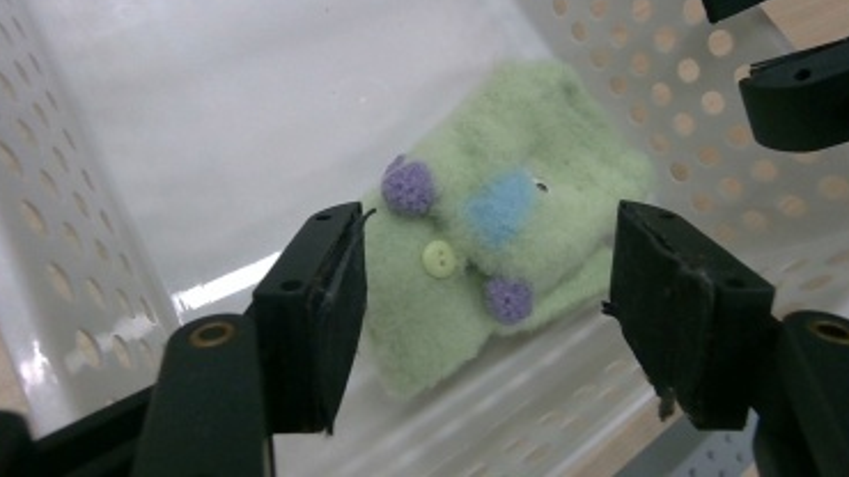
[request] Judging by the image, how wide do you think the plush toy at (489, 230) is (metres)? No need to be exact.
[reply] 0.07m
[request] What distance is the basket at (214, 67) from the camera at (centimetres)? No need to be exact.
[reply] 20cm
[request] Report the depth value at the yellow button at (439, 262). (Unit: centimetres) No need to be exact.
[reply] 15cm
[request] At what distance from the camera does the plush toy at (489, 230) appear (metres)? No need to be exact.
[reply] 0.15m
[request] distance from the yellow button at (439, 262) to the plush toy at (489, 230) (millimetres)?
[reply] 18mm
